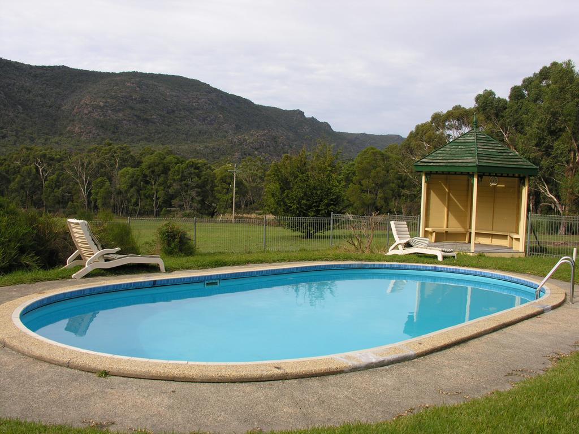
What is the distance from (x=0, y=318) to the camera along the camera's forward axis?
669 centimetres

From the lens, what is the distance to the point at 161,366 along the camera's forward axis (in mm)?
4953

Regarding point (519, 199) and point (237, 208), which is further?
point (237, 208)

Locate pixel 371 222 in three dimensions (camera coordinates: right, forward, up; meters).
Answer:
(2.76, 17.05, -0.18)

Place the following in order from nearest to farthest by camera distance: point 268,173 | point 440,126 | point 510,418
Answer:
1. point 510,418
2. point 268,173
3. point 440,126

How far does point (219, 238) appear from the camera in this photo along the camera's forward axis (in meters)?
22.6

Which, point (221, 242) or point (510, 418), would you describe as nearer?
point (510, 418)

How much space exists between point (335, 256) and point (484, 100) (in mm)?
30510

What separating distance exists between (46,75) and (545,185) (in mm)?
71158

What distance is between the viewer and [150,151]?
183 ft

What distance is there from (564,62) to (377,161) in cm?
1548

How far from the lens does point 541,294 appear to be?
10.8 meters

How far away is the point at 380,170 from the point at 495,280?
99.8ft

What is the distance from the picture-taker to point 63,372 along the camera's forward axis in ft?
16.2

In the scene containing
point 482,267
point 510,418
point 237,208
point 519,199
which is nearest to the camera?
point 510,418

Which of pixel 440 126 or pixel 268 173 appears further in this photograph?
pixel 440 126

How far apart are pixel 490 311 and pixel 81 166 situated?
47394mm

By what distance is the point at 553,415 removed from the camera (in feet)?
12.4

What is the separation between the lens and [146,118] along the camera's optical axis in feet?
252

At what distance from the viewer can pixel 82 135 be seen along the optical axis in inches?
2660

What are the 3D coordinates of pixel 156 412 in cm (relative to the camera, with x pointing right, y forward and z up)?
(-106, 406, -156)

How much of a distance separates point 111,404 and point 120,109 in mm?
76653

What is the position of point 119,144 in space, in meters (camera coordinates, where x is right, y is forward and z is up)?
(-22.29, 66.44, 9.50)
